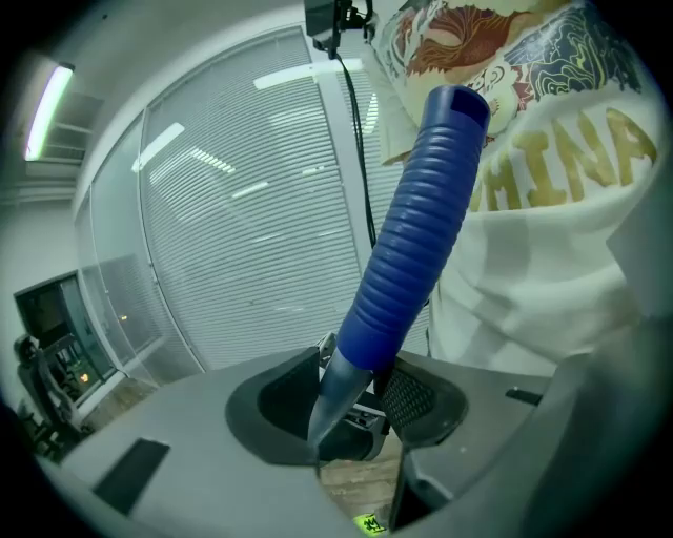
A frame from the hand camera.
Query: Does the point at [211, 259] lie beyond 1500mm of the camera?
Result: No
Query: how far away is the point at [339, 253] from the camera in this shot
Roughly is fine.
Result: Approximately 709mm
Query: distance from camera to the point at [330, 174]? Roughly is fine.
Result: Approximately 624mm
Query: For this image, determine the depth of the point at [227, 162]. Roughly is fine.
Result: Approximately 573mm
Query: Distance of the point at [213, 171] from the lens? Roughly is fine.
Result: Approximately 577mm
